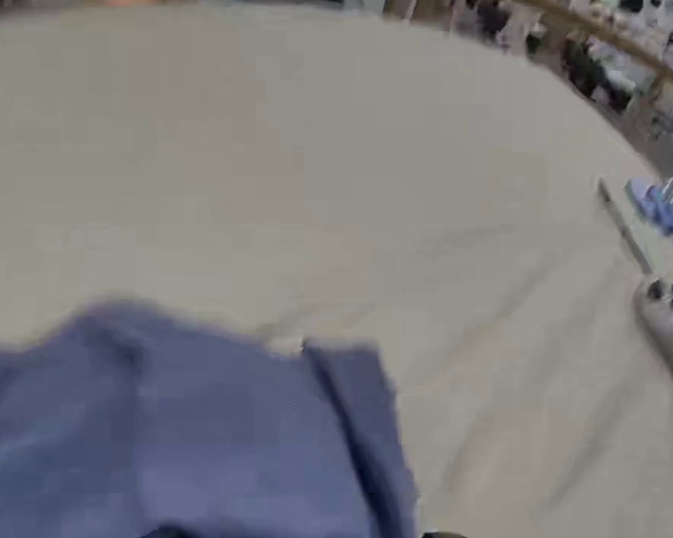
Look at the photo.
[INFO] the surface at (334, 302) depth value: 24.1 centimeters
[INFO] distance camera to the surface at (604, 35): 121.2 centimeters
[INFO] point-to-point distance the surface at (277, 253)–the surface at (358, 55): 46.5 centimeters
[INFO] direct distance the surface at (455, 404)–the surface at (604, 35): 161.8 centimeters
